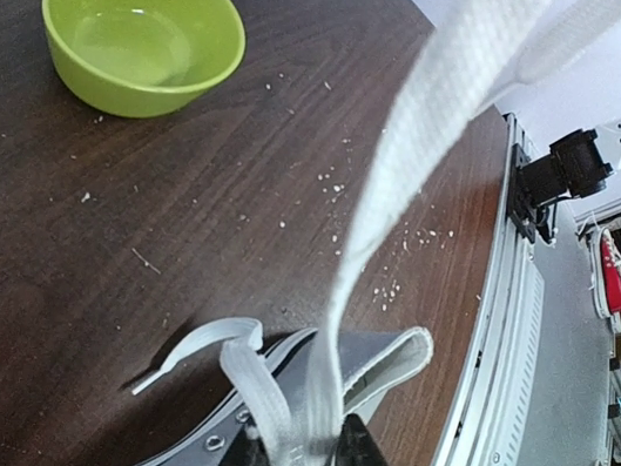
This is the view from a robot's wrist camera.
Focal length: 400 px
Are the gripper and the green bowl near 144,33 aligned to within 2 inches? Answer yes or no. no
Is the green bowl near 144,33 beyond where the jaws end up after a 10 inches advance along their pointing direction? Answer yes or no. no
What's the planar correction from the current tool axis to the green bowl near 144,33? 3.9 inches left, then 4.3 inches up
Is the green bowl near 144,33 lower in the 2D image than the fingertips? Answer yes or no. no
